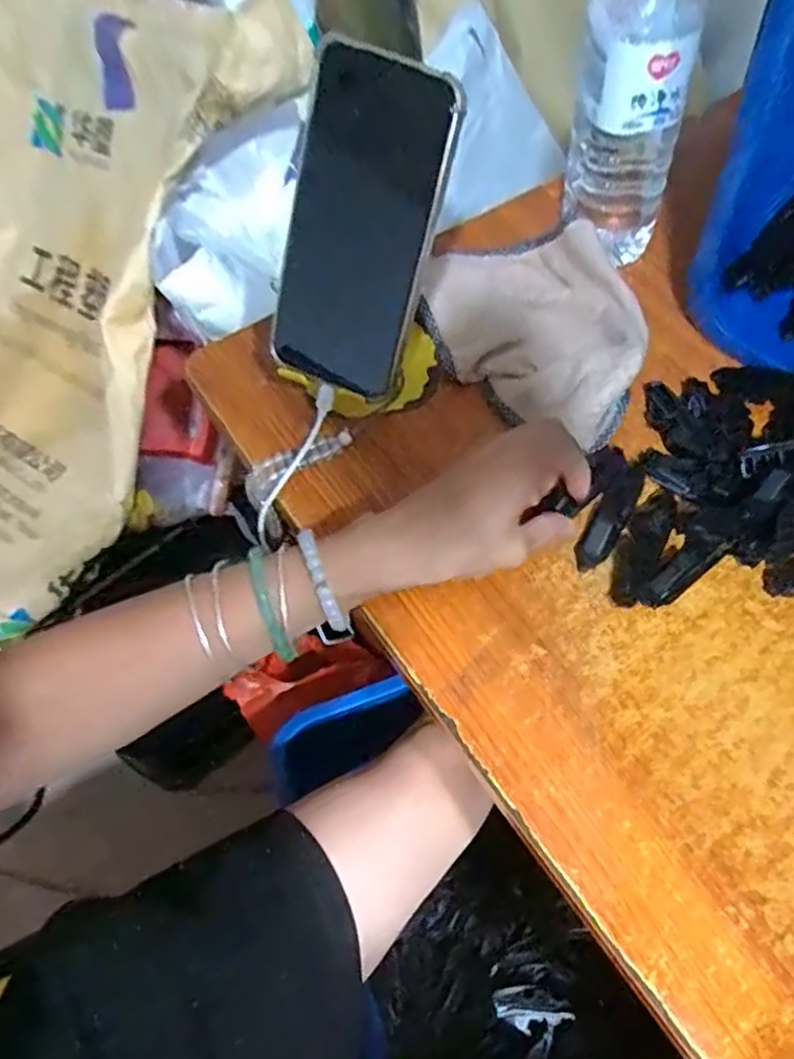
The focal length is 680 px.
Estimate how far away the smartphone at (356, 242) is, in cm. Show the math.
Opposite edges: (399, 56), (316, 381)
Real span across the view ≈ 18.4 cm
Span in pixels = √((399 − 316)² + (381 − 56)²) = 335 px
Depth = focal length × real span ÷ span in pixels = 680 × 18.4 ÷ 335 = 37.3 cm
